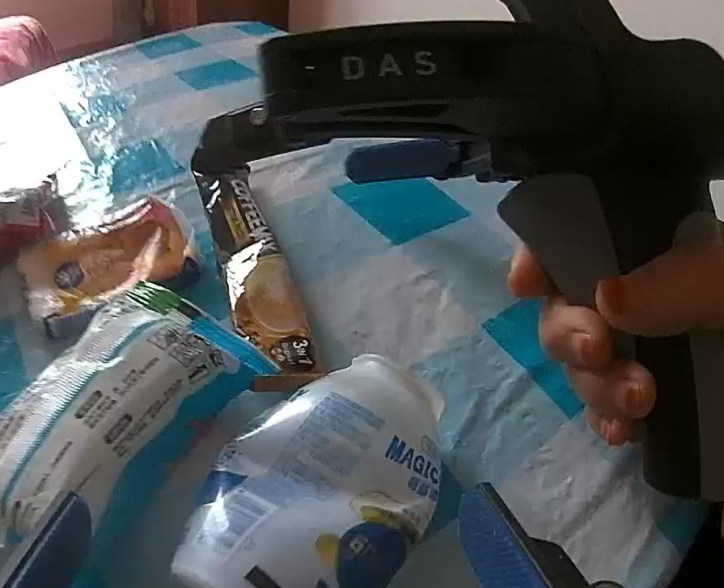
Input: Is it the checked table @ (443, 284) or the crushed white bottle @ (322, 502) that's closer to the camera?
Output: It looks like the crushed white bottle is nearer.
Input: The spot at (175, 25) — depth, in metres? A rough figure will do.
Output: The camera is 1.59m from the spot at (175, 25).
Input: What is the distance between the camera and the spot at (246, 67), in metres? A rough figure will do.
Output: About 0.39m from the camera.
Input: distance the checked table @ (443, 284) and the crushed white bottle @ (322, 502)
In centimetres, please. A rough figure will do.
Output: About 13cm, straight-line.
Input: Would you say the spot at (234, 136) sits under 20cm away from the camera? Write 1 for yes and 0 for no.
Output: 1
